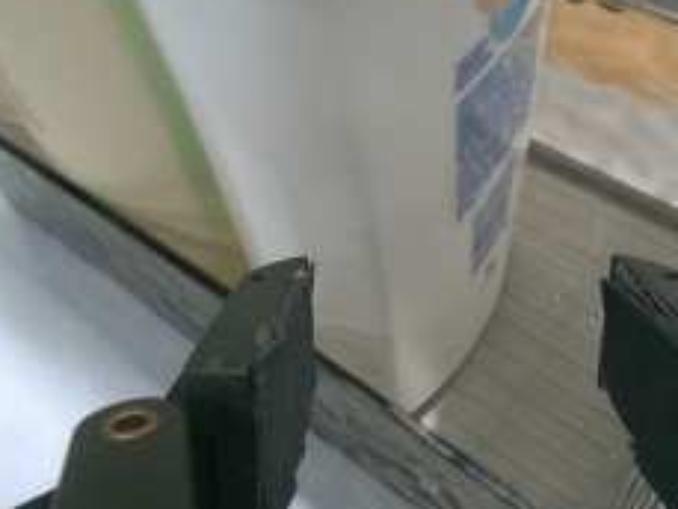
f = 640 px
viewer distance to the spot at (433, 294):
15cm
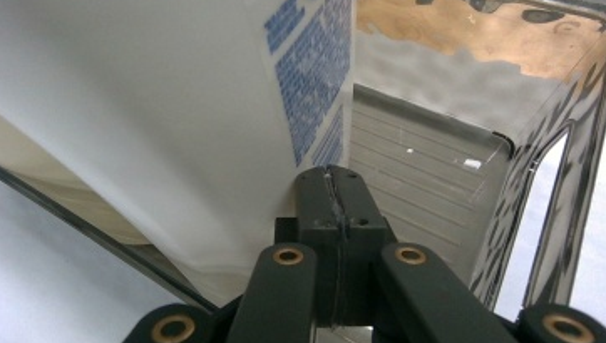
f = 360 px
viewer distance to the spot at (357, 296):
8cm
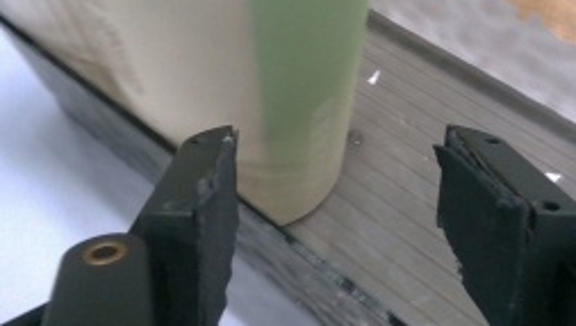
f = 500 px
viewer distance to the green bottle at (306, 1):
10cm
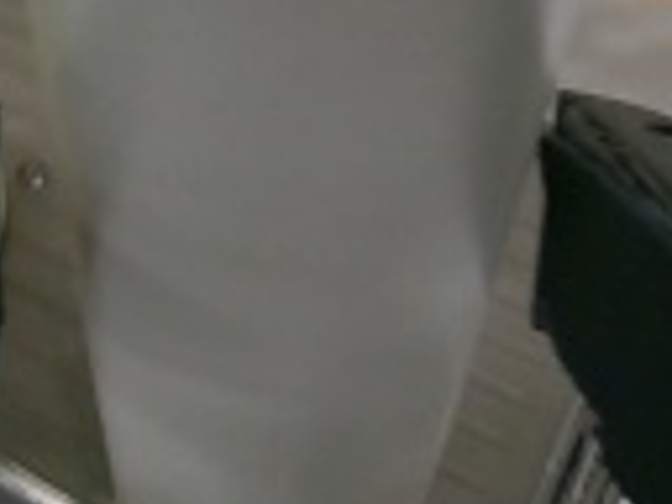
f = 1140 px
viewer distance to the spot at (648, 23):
24cm
